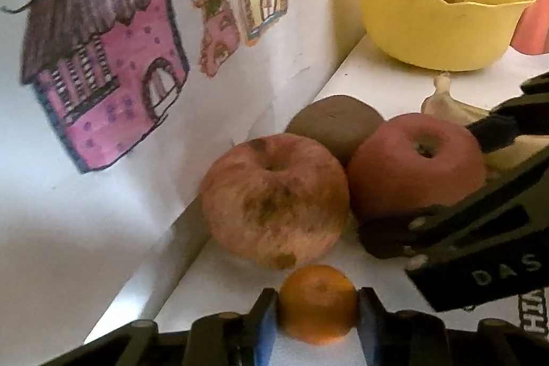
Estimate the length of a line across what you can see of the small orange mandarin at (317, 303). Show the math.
Physical size ≈ 3.2 cm
Edges: (317, 264), (317, 345)
Apparent size = 345 − 264 = 81 px
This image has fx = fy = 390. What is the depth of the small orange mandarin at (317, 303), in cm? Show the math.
Distance = focal length × physical size ÷ apparent size = 390 × 3.2 ÷ 81 = 15.4 cm
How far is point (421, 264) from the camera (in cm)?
11.6
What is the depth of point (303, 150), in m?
0.179
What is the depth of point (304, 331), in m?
0.142
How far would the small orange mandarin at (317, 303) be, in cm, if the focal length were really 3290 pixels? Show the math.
Distance = focal length × physical size ÷ apparent size = 3290 × 3.2 ÷ 81 = 130.0 cm
